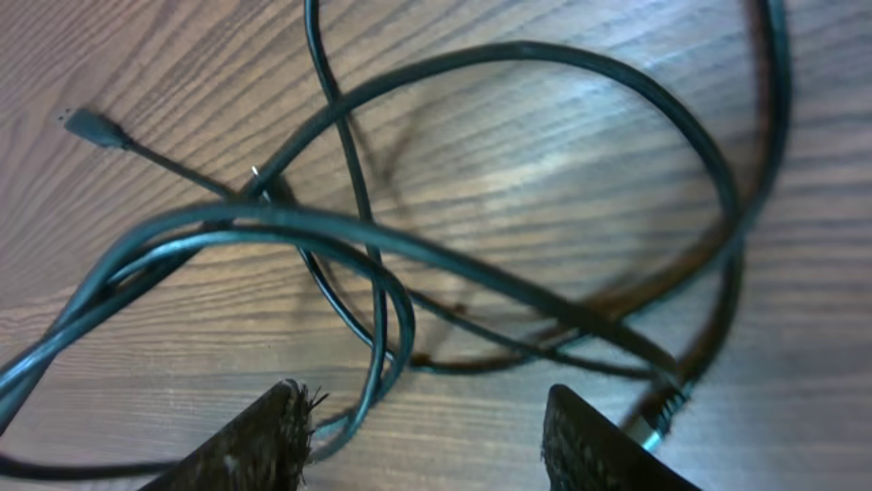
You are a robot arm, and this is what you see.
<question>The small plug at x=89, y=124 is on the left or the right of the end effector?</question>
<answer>left</answer>
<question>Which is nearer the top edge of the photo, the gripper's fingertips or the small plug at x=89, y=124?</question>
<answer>the small plug at x=89, y=124</answer>
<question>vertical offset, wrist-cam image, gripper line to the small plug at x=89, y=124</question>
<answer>28 millimeters up</answer>
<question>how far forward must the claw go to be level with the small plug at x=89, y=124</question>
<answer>187 millimeters</answer>
